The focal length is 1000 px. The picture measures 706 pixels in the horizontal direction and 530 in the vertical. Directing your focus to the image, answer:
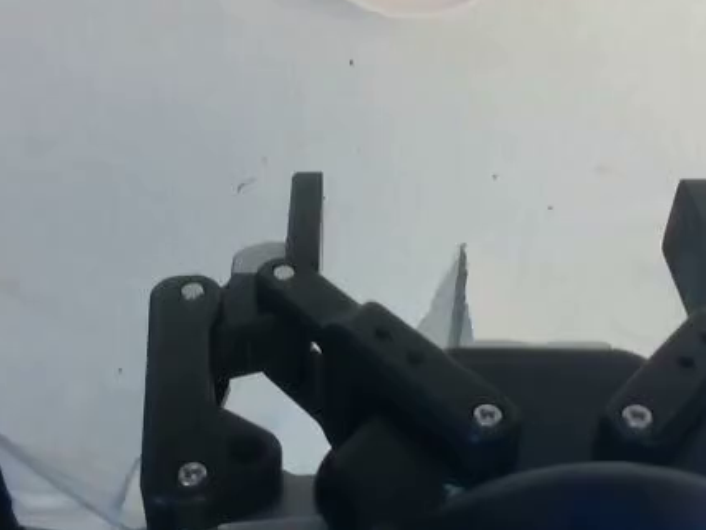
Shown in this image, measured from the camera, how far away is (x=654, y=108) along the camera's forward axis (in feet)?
1.98

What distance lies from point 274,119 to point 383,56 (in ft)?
0.26

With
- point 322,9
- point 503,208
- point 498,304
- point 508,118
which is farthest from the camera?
point 498,304

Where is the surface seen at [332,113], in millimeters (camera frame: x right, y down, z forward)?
(-12, -92, 616)

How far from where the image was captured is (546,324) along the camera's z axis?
731mm

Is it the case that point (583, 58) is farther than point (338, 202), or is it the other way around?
point (338, 202)

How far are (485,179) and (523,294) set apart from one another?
10.8 cm

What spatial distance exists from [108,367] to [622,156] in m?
0.42

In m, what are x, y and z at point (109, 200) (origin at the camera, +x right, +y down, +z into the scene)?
(-0.160, -0.042, 0.670)

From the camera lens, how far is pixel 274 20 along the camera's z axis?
1.894ft

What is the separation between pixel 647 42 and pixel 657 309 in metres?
0.22

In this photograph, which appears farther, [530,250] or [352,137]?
[530,250]

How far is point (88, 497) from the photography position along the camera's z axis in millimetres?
908

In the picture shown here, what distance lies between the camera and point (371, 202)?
66.2 cm

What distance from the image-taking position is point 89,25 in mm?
585

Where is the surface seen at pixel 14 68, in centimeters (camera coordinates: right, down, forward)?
(-19.9, -11.5, 60.6)

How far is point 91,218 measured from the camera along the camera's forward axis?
0.68m

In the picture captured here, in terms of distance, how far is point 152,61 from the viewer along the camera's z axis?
0.60 metres

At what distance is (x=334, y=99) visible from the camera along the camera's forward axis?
2.001 ft

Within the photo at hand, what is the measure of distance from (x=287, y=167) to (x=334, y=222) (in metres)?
0.05

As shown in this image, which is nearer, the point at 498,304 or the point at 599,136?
the point at 599,136

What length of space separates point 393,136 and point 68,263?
25.3cm

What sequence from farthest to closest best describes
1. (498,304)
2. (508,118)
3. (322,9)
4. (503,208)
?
(498,304) → (503,208) → (508,118) → (322,9)
